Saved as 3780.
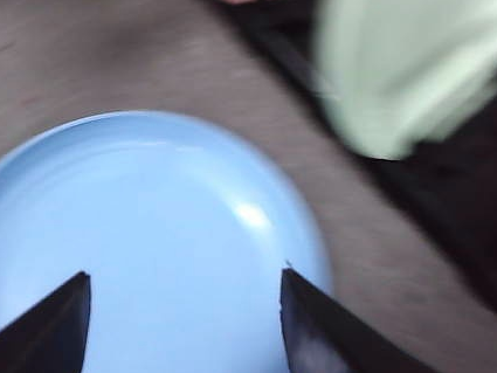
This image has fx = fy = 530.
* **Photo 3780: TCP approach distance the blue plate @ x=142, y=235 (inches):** 6
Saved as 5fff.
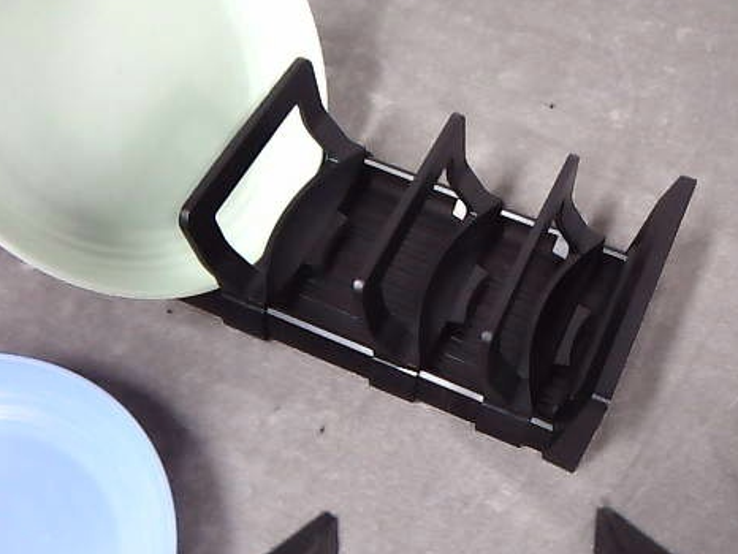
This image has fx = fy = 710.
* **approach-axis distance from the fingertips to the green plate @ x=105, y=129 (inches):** 9
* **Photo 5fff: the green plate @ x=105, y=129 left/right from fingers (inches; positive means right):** -6
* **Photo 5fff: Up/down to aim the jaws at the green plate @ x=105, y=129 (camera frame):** up
